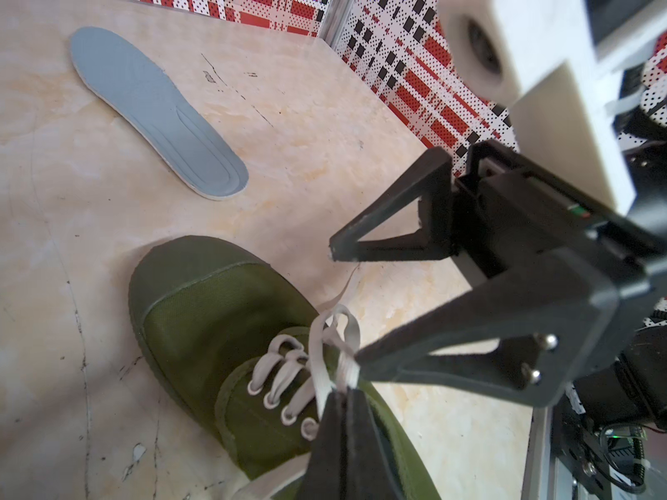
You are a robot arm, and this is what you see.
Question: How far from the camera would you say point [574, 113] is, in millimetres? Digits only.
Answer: 87

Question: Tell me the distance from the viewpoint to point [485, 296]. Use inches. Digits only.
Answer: 3.8

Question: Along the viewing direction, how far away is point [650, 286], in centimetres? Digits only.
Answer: 8.2

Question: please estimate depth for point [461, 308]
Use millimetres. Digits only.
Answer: 98

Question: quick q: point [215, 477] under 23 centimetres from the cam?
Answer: Yep

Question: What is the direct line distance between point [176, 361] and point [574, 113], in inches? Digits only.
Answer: 8.0

